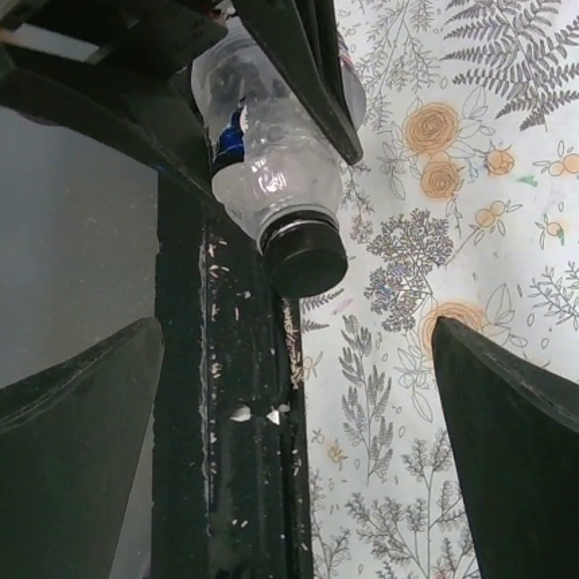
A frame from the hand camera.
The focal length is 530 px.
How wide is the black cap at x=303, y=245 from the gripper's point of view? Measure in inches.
1

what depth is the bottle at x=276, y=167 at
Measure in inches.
8

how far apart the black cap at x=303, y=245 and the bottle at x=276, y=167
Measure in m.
0.03

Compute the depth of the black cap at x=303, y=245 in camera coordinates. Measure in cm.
18

